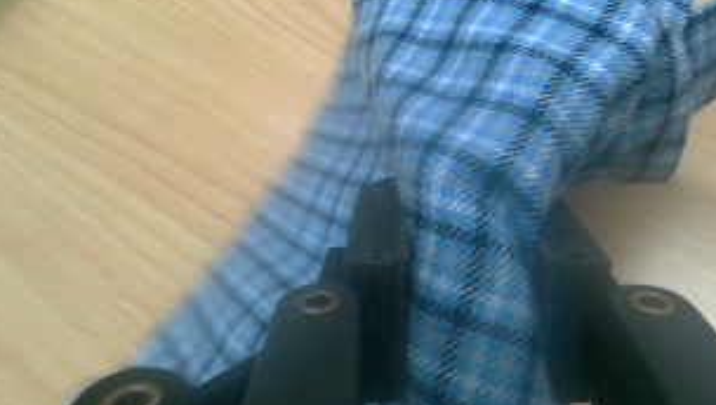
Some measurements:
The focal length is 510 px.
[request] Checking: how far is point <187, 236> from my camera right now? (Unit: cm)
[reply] 21.3 cm
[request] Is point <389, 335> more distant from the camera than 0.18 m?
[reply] No
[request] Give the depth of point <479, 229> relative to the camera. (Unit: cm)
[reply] 8.1 cm
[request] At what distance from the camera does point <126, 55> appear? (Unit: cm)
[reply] 28.4 cm
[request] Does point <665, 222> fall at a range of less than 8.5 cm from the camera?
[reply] No
